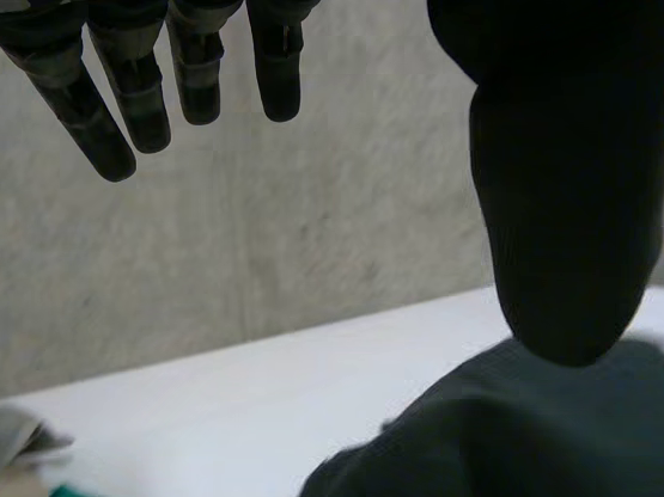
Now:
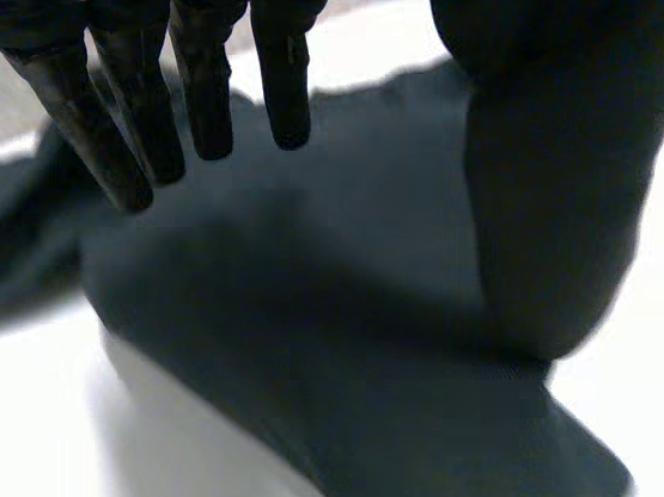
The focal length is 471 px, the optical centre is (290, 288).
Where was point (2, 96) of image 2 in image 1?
[199, 315]
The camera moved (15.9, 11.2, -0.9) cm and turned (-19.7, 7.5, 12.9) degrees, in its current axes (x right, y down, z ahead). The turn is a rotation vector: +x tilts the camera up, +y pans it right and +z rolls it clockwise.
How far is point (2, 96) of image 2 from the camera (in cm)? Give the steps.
In image 1: (199, 315)
Lens distortion: small
Corrected for the turn = (199, 315) rotated by (19.7, -7.5, -12.9) degrees = (119, 177)
Shift in x = 119 − 2 = 117 px
Pixels from centre = 119 − 290 = -171 px
Depth = (focal length × move right − pixels from centre × move ahead) ÷ shift = (471 × 15.9 − (-171) × (-0.9)) ÷ 117 = (7488.9 − 153.9) ÷ 117 = 7335 ÷ 117 = 62.7 cm
